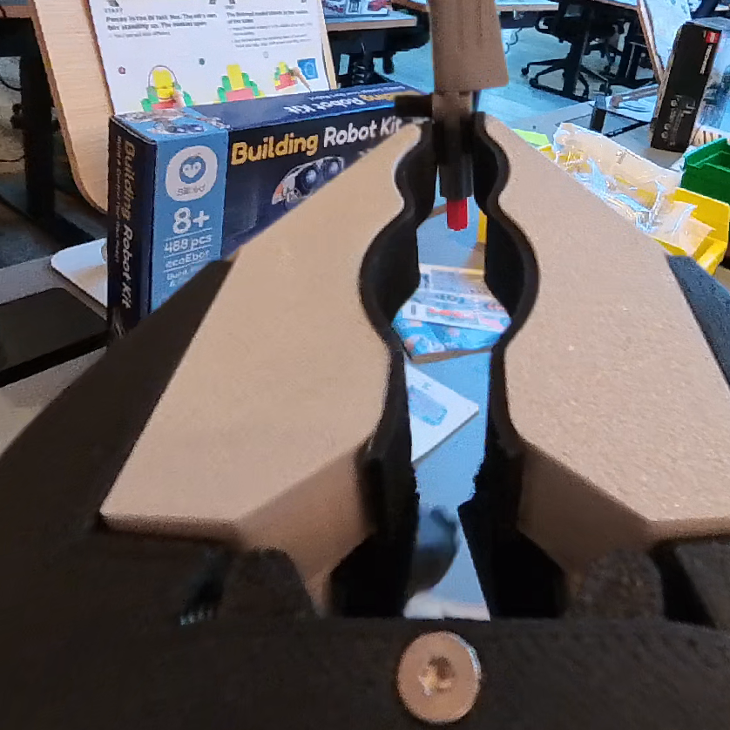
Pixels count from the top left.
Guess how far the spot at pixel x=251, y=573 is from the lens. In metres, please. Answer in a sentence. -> It's roughly 0.068 m from the lens.
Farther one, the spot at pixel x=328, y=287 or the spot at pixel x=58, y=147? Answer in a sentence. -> The spot at pixel x=58, y=147 is the more distant one.
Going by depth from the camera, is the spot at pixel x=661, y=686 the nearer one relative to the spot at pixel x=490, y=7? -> yes
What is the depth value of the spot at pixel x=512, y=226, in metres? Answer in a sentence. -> It's 0.098 m away.
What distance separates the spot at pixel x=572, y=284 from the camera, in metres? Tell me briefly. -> Approximately 0.088 m.
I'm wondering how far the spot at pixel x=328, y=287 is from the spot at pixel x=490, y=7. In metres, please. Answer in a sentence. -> It comes to 0.070 m.
